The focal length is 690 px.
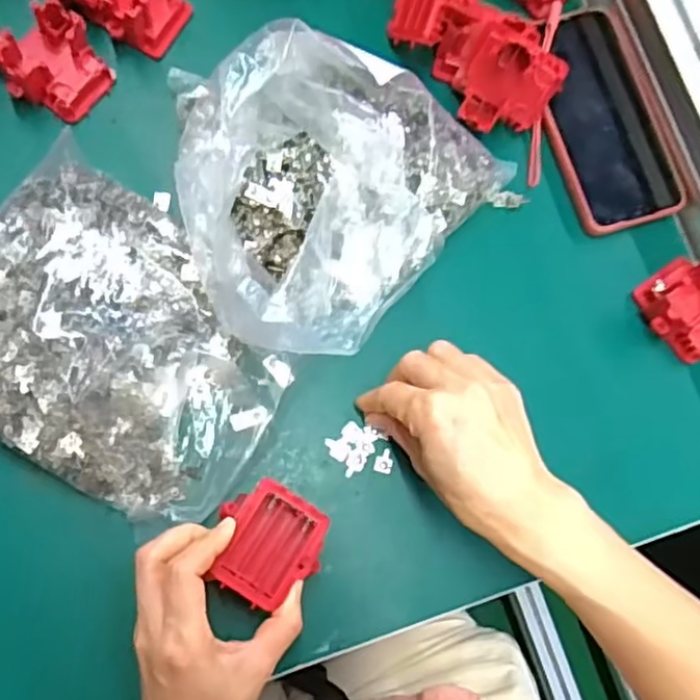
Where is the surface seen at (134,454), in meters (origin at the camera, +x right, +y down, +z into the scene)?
(-0.134, 0.065, 0.417)

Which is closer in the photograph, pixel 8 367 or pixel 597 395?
pixel 8 367

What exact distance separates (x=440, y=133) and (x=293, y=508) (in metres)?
0.261

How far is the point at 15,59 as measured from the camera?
0.459 metres

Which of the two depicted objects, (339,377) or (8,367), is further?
(339,377)

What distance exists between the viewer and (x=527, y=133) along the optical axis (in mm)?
528

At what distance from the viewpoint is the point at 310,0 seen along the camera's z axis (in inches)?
21.06

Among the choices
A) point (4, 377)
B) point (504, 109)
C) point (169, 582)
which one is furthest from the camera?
point (504, 109)

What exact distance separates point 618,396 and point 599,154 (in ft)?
0.571

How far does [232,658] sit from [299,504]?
9.3 centimetres

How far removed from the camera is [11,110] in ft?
1.551

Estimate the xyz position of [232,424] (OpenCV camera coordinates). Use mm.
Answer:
(-76, 49, 440)

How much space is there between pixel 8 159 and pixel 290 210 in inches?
7.64

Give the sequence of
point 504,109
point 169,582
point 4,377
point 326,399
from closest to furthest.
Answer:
point 169,582
point 4,377
point 326,399
point 504,109

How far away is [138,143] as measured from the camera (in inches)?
19.27

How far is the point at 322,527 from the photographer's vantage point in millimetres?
403

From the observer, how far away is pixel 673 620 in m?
0.359

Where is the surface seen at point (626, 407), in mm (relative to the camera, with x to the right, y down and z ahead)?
(198, 43, 513)

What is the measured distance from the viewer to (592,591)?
0.367m

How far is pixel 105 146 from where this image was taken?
476 mm

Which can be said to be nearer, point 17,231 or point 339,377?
point 17,231

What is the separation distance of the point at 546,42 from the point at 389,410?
1.016ft

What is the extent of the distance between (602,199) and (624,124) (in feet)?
0.312
